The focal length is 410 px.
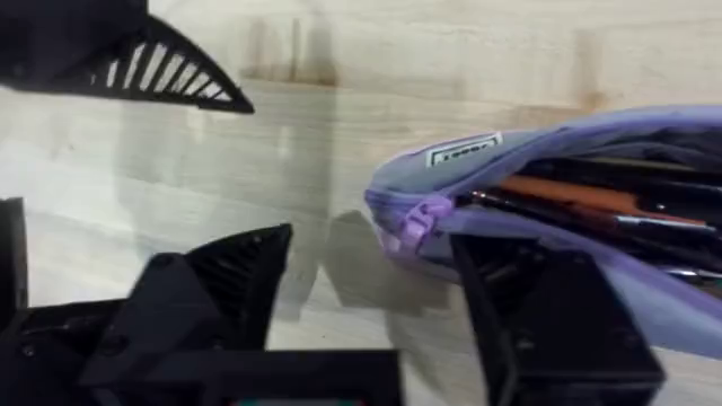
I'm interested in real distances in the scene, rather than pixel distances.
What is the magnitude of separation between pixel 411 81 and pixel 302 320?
0.185 metres

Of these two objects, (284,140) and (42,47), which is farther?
(284,140)

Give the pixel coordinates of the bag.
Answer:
[530, 214]

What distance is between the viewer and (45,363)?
161 mm

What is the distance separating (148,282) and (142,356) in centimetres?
3.4

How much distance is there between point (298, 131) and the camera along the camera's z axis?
0.299 metres

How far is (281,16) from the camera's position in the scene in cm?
30.2

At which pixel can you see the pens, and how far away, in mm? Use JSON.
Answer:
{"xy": [597, 203], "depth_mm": 216}

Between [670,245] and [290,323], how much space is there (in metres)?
0.240

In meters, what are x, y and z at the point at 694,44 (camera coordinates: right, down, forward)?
(0.178, -0.083, 0.224)

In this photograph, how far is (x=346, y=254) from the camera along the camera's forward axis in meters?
0.288

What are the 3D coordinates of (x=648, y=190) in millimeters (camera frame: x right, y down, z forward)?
(144, -4, 211)

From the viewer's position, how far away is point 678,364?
0.749 feet

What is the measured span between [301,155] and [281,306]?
0.113 metres

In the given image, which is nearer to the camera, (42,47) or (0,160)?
(42,47)

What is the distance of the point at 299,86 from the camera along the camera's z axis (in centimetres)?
29.8

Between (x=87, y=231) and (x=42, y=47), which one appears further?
(x=87, y=231)

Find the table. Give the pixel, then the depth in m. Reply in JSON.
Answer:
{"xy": [452, 45], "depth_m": 0.264}

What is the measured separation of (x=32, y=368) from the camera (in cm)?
16.0

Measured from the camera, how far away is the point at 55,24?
15.1cm
